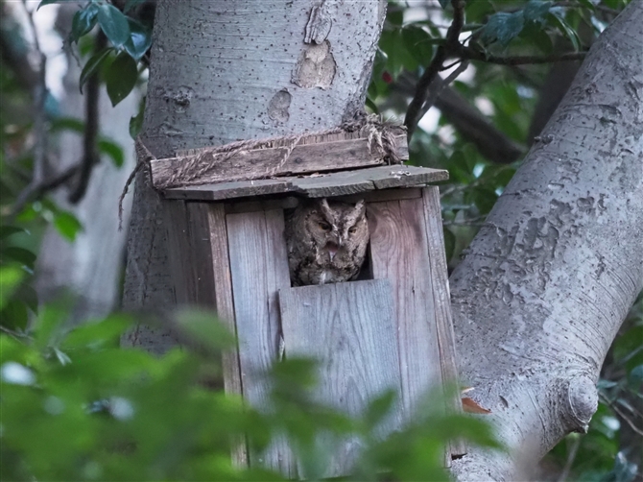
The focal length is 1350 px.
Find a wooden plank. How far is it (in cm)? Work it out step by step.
Location: (315, 184)
Edges: (165, 196), (447, 173)
Size in the image = sqrt((447 - 165)^2 + (196 - 173)^2) = 283 px
Real size ≈ 30.3 cm
Depth = focal length * real size / size in the image = 1350 * 30.3 / 283 = 144.5 cm
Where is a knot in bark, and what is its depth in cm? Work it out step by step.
Location: (579, 402)
Edges: (576, 431), (583, 374)
Size in the image = sqrt((583 - 576)^2 + (431 - 374)^2) = 57 px
Real size ≈ 6.6 cm
Depth = focal length * real size / size in the image = 1350 * 6.6 / 57 = 156.3 cm
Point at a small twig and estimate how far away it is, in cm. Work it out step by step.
Location: (517, 59)
Edges: (458, 54), (583, 59)
Size in the image = sqrt((583 - 458)^2 + (59 - 54)^2) = 125 px
Real size ≈ 18.1 cm
Depth = focal length * real size / size in the image = 1350 * 18.1 / 125 = 195.5 cm
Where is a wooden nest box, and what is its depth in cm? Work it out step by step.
Location: (326, 314)
Edges: (197, 153), (462, 452)
Size in the image = sqrt((462 - 197)^2 + (452 - 153)^2) = 400 px
Real size ≈ 44.2 cm
Depth = focal length * real size / size in the image = 1350 * 44.2 / 400 = 149.2 cm
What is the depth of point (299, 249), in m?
1.498
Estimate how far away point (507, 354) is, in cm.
158.7
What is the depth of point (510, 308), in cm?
161.7
